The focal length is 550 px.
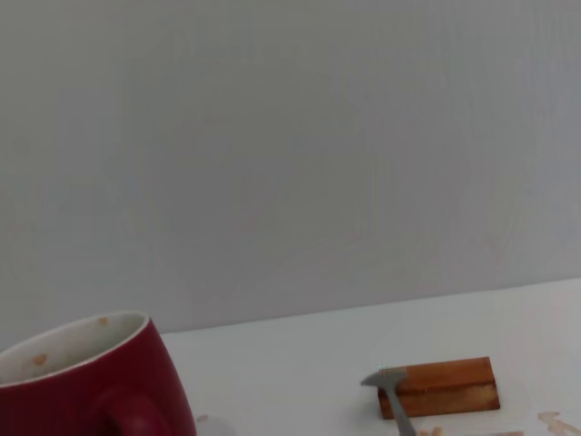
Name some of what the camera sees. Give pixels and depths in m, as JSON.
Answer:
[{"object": "spoon bowl", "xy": [389, 380], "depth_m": 0.309}, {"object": "cup", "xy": [86, 382], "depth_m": 0.232}, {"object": "orange-brown block", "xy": [442, 388], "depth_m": 0.287}]

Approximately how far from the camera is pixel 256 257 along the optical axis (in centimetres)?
47.9

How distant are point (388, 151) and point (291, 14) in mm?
127

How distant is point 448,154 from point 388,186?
5.1cm

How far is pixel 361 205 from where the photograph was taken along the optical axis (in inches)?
17.70

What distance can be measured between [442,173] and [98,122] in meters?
0.289

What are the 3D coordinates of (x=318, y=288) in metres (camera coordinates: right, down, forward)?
(0.019, 0.060, 0.476)

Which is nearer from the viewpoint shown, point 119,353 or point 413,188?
point 119,353

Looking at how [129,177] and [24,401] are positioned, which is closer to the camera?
[24,401]

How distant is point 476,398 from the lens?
284mm

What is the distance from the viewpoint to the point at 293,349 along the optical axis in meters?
0.416

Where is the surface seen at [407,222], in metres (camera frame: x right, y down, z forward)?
(0.090, 0.002, 0.446)

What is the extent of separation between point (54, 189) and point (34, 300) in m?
0.119

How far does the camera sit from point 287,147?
44.8cm

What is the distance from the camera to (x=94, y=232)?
1.651 feet

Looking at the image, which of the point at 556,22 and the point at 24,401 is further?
the point at 556,22

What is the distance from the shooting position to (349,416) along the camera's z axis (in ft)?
1.008

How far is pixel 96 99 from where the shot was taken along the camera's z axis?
0.466 m
